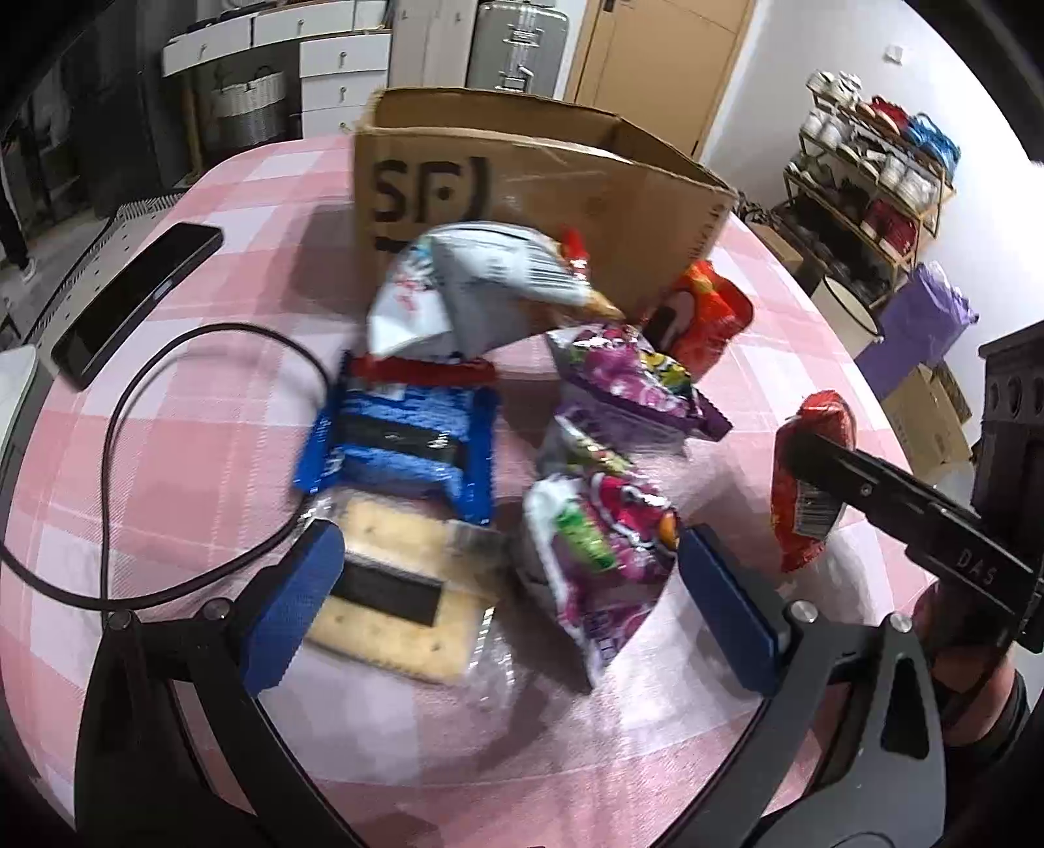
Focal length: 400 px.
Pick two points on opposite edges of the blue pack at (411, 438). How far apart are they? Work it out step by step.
True size ~ 7.2 cm
Edges: (315, 421), (491, 453)
Size in pixels = sqrt((491 - 315)**2 + (453 - 421)**2) = 179 px
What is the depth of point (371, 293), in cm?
19.4
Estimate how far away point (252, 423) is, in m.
0.161
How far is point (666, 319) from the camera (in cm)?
19.8
